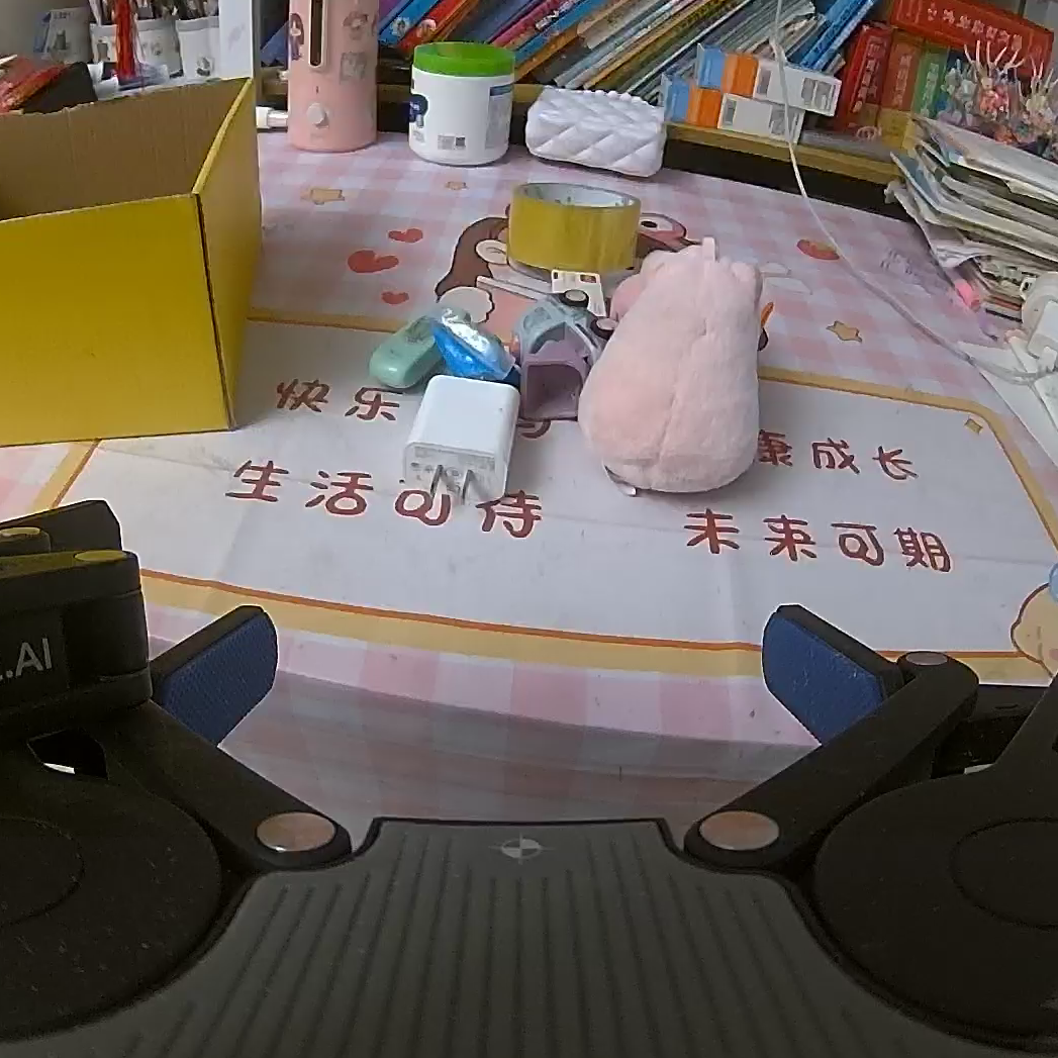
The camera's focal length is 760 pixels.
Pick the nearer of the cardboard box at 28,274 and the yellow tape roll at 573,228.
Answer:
The cardboard box
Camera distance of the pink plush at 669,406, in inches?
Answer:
11.8 in
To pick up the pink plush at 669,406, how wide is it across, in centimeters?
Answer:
6.8 cm
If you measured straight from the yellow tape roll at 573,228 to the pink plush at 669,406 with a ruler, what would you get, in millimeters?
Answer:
197 mm
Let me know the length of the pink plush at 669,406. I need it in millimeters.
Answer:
103 mm
